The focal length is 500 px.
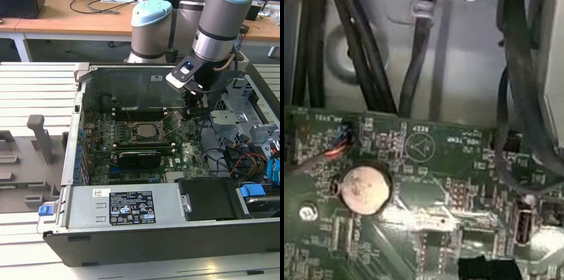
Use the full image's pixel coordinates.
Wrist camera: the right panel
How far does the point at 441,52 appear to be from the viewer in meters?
0.22

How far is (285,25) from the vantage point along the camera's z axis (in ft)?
0.70

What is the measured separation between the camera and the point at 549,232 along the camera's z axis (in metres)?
0.21

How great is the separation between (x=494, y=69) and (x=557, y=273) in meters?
0.09

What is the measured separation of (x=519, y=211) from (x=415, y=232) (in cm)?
4.7

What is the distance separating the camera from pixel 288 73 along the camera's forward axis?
22.2 cm

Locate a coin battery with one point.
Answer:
[365,189]

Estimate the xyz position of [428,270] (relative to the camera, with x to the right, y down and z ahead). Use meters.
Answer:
(0.002, 0.056, 0.222)

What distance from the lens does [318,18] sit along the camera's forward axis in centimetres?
22.1

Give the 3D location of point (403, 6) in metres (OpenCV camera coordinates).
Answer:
(-0.009, -0.060, 0.221)

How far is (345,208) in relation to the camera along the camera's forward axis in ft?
0.72

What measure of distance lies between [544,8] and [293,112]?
0.12 m

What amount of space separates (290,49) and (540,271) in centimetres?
14.6

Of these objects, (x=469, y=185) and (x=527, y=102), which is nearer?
(x=527, y=102)

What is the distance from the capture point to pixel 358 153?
215 mm

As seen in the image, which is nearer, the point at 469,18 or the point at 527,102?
the point at 527,102

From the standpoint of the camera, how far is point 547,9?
0.412ft
